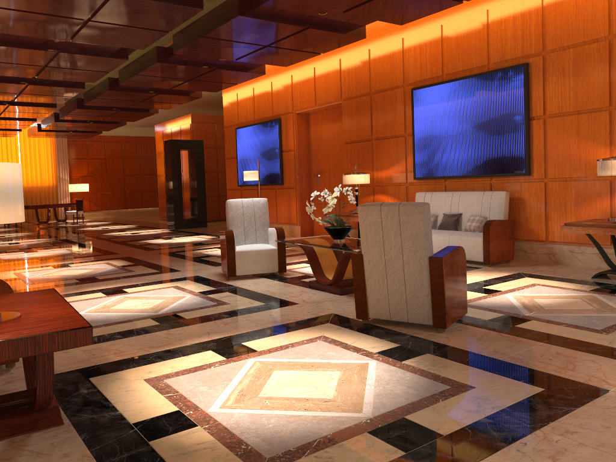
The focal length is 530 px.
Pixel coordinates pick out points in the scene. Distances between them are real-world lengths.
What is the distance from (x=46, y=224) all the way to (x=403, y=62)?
1583cm

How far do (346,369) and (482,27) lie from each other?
5.89 metres

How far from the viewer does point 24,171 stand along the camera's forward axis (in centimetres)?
2286

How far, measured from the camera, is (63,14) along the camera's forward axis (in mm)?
6433

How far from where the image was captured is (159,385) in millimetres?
3061

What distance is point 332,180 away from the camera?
35.8 feet

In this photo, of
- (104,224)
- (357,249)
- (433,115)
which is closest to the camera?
(357,249)

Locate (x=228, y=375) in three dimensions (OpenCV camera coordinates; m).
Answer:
(-0.48, 0.99, 3.19)

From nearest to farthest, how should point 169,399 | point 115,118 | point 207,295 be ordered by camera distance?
point 169,399
point 207,295
point 115,118

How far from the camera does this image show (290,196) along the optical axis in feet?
37.7

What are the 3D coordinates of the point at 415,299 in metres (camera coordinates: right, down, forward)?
(0.80, 0.67, 3.94)

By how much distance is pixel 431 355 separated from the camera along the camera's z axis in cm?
340

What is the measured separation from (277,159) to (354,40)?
4.20 metres

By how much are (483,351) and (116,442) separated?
7.42 feet

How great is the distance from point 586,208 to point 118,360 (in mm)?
5506

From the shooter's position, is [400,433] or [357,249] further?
[357,249]

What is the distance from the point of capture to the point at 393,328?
406cm

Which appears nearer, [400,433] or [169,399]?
[400,433]

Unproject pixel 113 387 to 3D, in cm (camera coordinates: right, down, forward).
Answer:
(-111, 102, 305)

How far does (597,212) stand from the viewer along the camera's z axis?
6.29 metres

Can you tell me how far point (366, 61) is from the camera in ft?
30.6

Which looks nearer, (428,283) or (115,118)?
(428,283)

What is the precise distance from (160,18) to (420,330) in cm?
510
